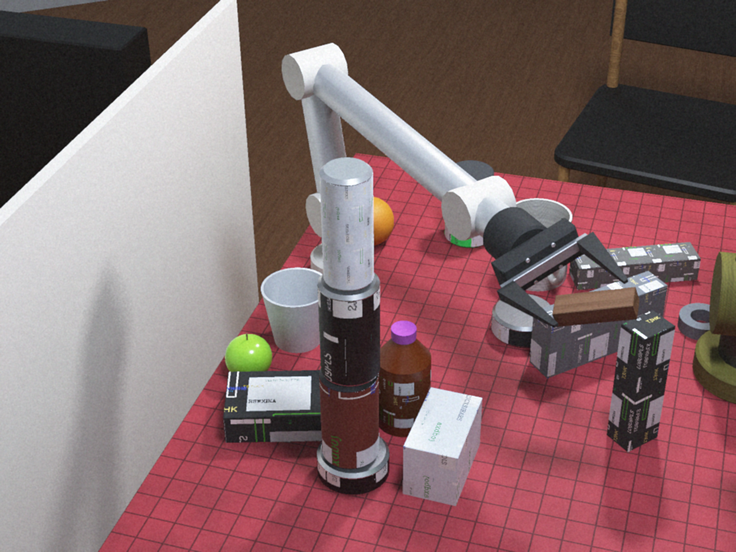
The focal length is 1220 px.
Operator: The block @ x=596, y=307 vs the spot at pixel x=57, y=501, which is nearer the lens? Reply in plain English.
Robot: Between the block @ x=596, y=307 and the spot at pixel x=57, y=501, the one closer to the camera is the block @ x=596, y=307.
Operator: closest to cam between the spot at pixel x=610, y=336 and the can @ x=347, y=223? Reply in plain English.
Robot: The nearer to the camera, of the spot at pixel x=610, y=336 and the can @ x=347, y=223, is the can @ x=347, y=223.
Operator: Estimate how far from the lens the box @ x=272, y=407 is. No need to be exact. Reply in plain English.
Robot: From the viewpoint of this photo, the box @ x=272, y=407 is 1.5m away.
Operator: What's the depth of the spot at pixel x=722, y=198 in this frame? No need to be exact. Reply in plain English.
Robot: The camera sees the spot at pixel x=722, y=198 at a depth of 2.6m.
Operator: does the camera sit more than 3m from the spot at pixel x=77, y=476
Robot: no
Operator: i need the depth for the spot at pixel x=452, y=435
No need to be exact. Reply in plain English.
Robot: From where the picture was taken, the spot at pixel x=452, y=435 is about 1.4m away.
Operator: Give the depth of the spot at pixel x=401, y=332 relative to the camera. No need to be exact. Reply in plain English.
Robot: The spot at pixel x=401, y=332 sits 1.4m from the camera.
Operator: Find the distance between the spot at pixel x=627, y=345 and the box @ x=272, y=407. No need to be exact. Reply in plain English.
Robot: A string stretched from the spot at pixel x=627, y=345 to the box @ x=272, y=407 would measure 0.4m.
